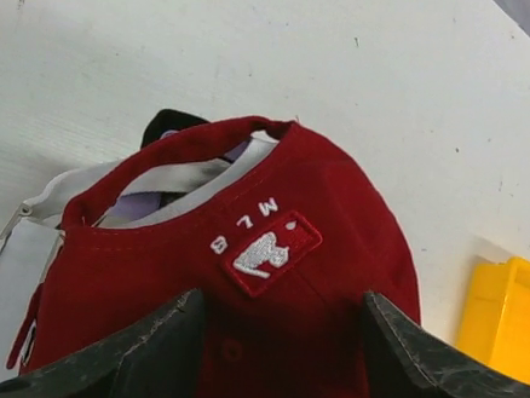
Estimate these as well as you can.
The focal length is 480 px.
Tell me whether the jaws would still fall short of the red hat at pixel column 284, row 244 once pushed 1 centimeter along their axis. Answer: yep
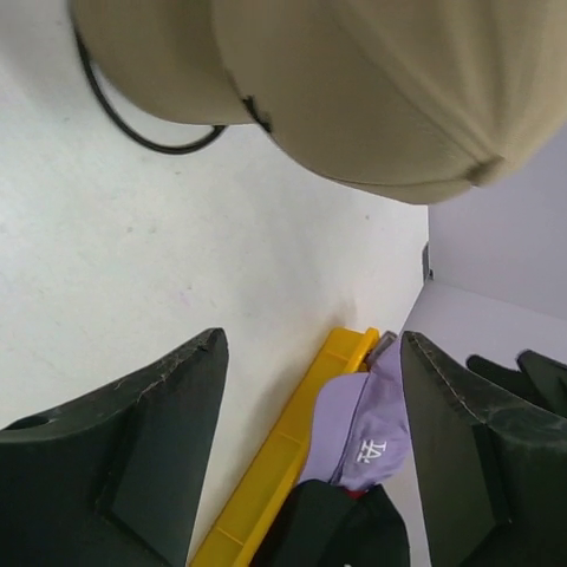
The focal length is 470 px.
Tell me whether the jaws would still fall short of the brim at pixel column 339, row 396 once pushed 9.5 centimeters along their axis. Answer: yep
